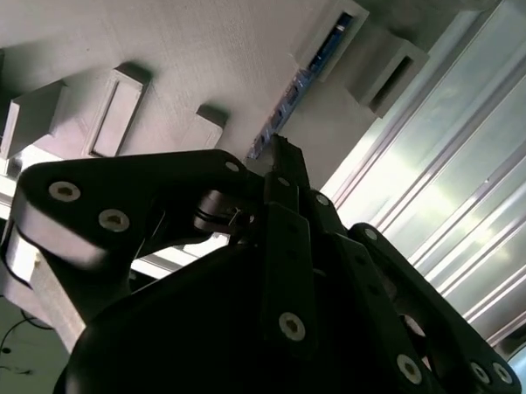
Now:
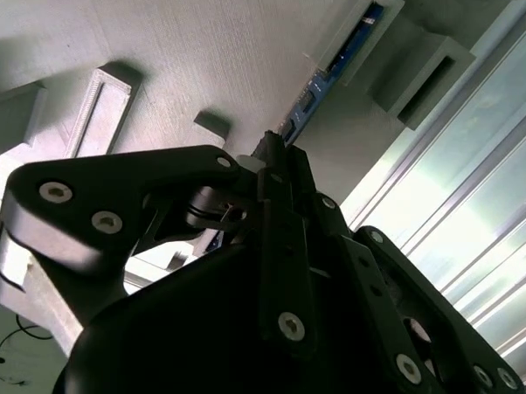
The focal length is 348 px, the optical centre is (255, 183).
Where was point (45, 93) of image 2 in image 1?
[67, 90]
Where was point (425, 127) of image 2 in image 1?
[397, 115]
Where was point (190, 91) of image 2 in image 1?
[192, 87]
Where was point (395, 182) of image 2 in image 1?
[371, 164]
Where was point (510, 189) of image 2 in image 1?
[471, 169]
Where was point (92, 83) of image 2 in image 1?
[109, 82]
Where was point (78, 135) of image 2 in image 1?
[96, 127]
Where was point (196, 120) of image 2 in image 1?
[198, 112]
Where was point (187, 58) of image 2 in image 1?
[189, 59]
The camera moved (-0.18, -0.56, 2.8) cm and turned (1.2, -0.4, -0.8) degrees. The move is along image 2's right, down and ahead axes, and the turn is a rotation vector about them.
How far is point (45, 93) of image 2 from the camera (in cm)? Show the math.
Match in image 1: (67, 90)
Lens distortion: small
With the camera's turn undone = (67, 90) rotated by (-1.2, 0.4, 0.8) degrees = (72, 96)
Disparity in x = 72 − 45 = 27 px
Pixels from centre = 72 − 255 = -183 px
Depth = (focal length × move right − pixels from centre × move ahead) / disparity = (348 × (-0.18) − (-183) × 2.8) / 27 = (-62.64 − (-512.4)) / 27 = 449.76 / 27 = 16.7 cm
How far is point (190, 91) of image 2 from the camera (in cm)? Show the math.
Match in image 1: (192, 87)
Lens distortion: small
With the camera's turn undone = (192, 87) rotated by (-1.2, 0.4, 0.8) degrees = (196, 94)
Disparity in x = 196 − 190 = 6 px, too small to triangulate
Depth ≈ 16.3 cm
